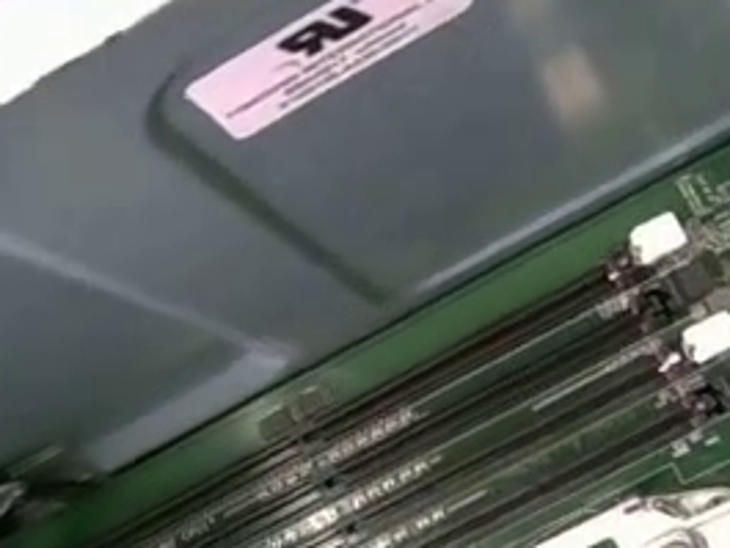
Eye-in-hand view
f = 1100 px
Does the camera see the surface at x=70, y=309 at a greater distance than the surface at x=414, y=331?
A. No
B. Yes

A

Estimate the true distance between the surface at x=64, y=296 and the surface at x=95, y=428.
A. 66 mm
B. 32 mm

A

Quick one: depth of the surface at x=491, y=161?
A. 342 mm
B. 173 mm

B

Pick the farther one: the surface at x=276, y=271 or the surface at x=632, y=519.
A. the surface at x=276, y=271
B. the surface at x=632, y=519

B

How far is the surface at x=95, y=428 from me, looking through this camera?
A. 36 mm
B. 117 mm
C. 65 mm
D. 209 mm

D

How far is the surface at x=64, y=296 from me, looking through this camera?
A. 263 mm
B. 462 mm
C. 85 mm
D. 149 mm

D

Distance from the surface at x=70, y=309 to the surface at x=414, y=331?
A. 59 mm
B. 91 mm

B

